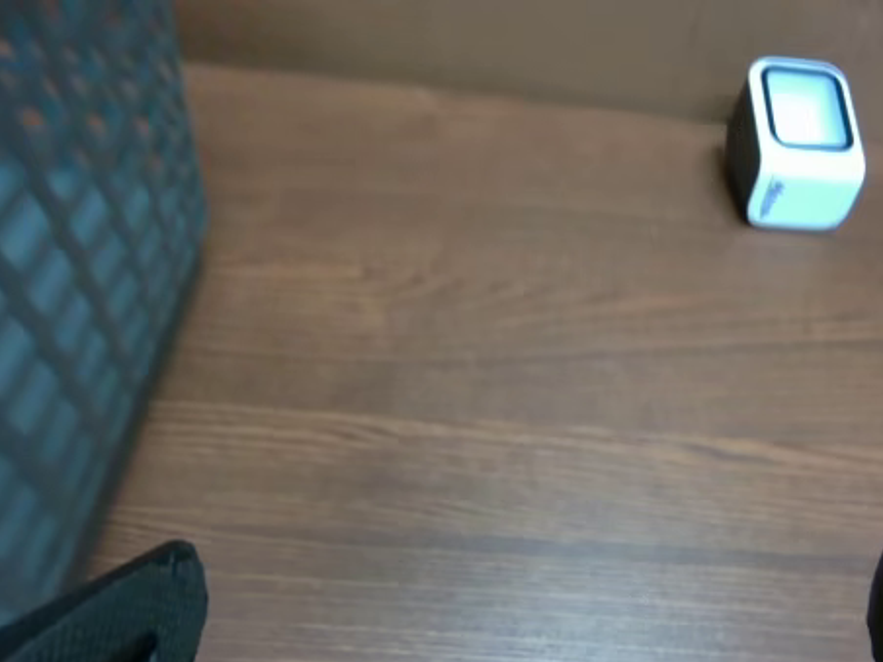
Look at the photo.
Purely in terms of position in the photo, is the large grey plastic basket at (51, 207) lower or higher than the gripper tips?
higher
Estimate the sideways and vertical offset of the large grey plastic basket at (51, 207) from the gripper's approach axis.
left: 169 mm and up: 21 mm
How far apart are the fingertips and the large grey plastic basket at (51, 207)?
~228 mm
